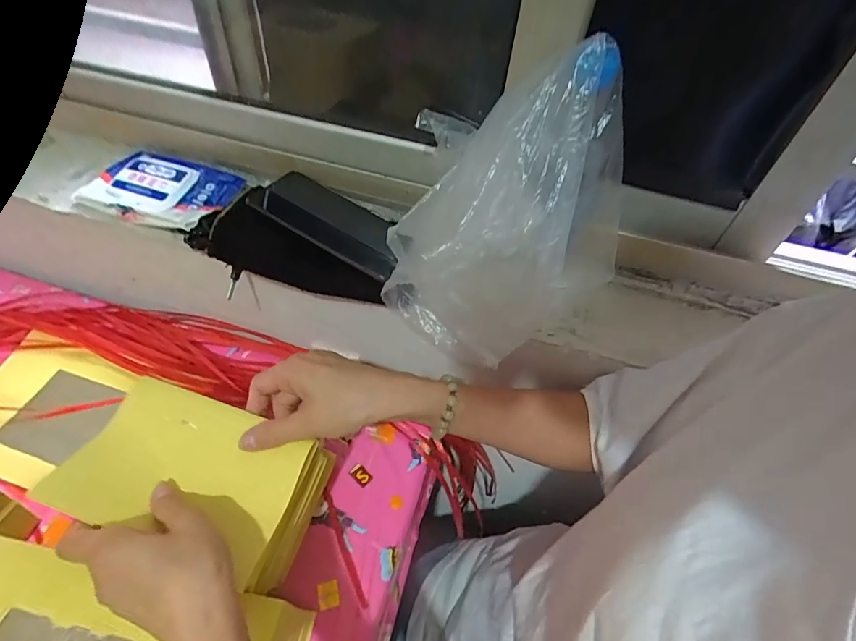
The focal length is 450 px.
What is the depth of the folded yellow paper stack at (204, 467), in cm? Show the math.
Edge pixels: (44, 477), (283, 580)
Actual span ≈ 20.8 cm
Span in pixels = √((283 - 44)² + (580 - 477)²) = 260 px
Distance = focal length · actual span / span in pixels = 450 · 20.8 / 260 = 36.0 cm
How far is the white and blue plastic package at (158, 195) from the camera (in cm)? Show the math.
Edge pixels: (71, 197), (245, 181)
Actual span ≈ 19.4 cm
Span in pixels = √((245 - 71)² + (197 - 181)²) = 175 px
Distance = focal length · actual span / span in pixels = 450 · 19.4 / 175 = 49.9 cm
